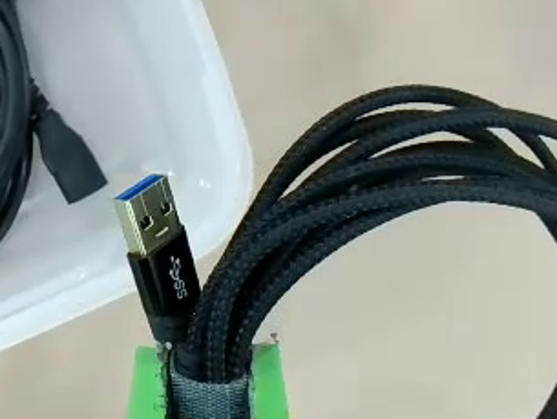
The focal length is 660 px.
Compare the point at (x=21, y=365) with the point at (x=493, y=158): which one is closer to the camera? -> The point at (x=493, y=158), by the look of it.
How far back from the lens is the point at (x=331, y=310)? -> Roughly 37.8 cm from the viewpoint.
How much extra depth does the point at (x=64, y=19) have over the point at (x=347, y=222)? -> Something like 18.3 cm.
